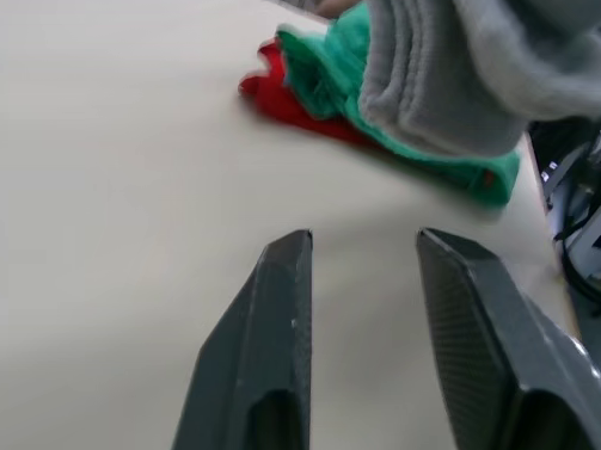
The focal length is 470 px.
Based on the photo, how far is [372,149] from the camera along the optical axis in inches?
13.79

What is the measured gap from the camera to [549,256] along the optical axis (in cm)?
31.1

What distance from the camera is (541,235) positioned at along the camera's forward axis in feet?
1.074

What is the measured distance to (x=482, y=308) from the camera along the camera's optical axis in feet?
0.213

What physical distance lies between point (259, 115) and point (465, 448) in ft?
0.987

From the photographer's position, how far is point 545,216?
353 mm

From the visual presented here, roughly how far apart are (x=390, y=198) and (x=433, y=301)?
216 mm

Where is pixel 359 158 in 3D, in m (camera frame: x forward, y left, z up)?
(0.333, -0.042, 0.048)

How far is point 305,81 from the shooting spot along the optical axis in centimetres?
35.5

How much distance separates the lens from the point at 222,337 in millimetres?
67

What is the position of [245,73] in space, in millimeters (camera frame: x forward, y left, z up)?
(398, 47, 130)

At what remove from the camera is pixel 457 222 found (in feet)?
0.995

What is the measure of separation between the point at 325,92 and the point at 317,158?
6.8cm
